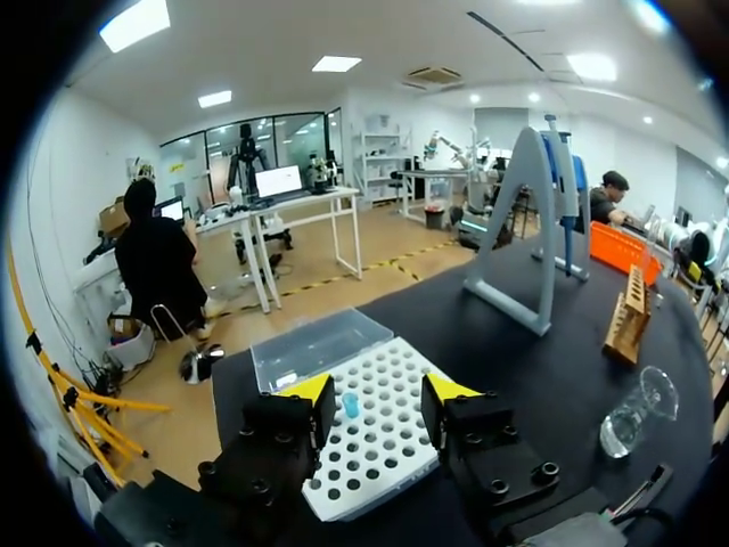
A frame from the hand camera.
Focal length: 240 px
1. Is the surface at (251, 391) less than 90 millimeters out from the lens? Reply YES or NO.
NO
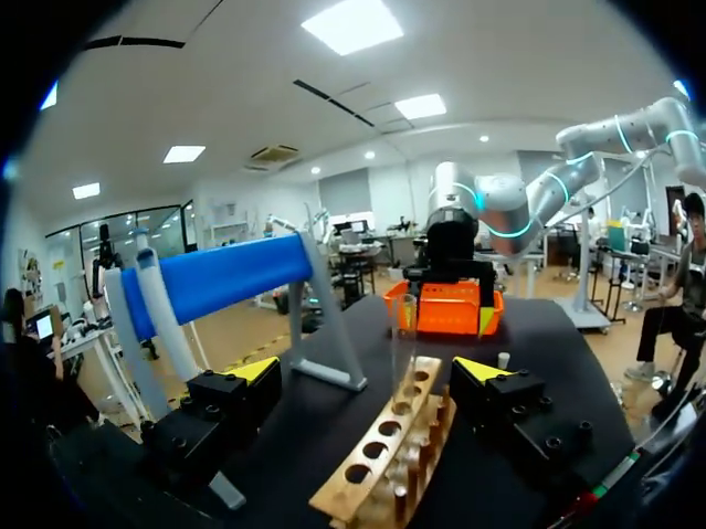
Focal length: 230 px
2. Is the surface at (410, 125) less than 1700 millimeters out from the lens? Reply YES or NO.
NO
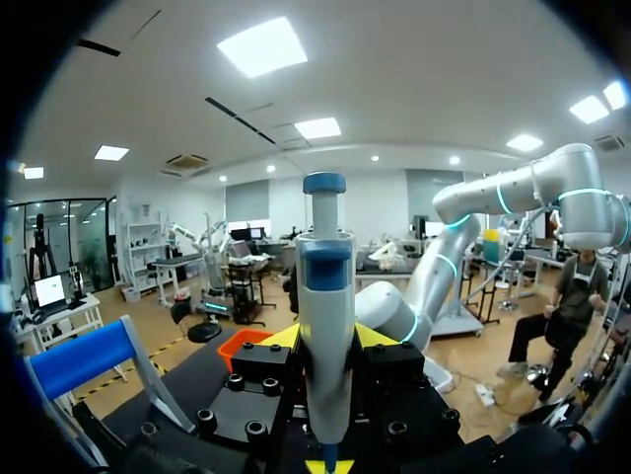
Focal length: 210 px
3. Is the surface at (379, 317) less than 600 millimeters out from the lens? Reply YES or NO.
YES
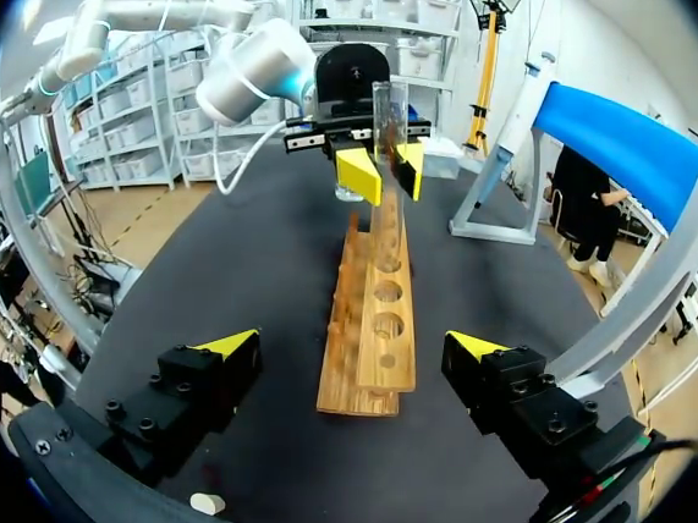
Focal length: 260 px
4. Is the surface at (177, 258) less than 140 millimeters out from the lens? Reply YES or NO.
NO
